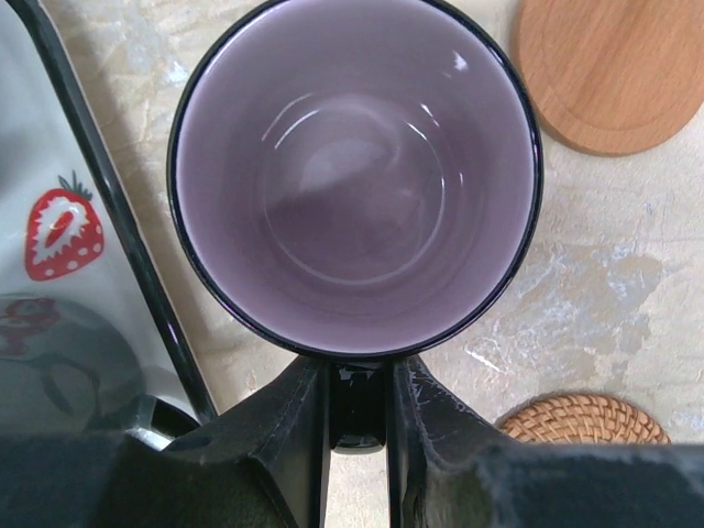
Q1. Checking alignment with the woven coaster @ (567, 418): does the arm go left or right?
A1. right

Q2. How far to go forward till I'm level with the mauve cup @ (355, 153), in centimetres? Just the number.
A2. 4.8

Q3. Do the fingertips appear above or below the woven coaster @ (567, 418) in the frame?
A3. above

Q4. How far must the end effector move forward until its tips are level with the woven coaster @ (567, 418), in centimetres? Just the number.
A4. 1.3

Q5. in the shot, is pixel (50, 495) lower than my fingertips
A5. yes

